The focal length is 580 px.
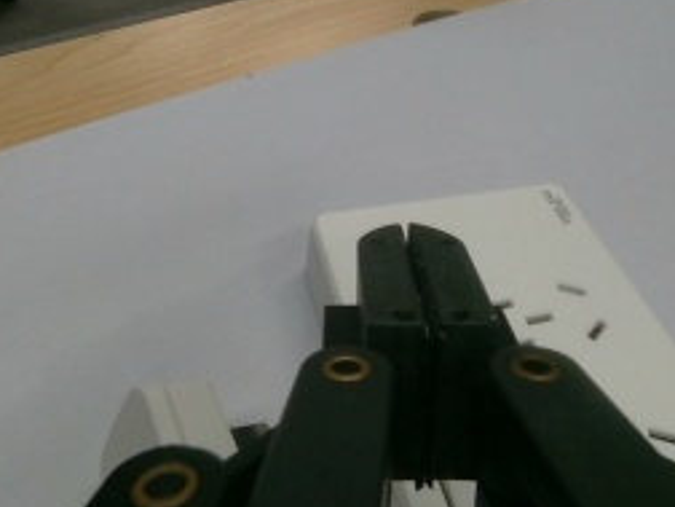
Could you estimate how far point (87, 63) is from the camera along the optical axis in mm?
286

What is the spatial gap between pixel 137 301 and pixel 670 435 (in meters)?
0.147

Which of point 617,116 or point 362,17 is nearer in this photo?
point 617,116

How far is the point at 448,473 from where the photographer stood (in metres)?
0.077

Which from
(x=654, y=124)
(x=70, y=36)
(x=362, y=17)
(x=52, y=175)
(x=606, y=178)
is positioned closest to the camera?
(x=52, y=175)

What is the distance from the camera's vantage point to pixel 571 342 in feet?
0.496

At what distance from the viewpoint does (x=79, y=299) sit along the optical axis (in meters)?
0.175

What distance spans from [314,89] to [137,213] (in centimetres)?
9.8

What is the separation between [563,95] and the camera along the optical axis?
0.886 ft

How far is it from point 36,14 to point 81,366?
5.096 feet

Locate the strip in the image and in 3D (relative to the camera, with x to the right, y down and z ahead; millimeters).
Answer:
(595, 331), at (69, 21, 155)

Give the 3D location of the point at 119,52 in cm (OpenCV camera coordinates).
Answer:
(-11.1, -10.2, 29.4)

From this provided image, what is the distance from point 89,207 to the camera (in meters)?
0.198

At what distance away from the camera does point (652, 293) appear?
19.7 centimetres

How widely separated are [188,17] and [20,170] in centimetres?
15.6

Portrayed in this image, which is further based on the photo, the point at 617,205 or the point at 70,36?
the point at 70,36

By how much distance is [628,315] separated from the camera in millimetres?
159

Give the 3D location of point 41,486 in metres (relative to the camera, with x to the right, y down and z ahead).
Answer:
(-0.071, 0.056, 0.141)
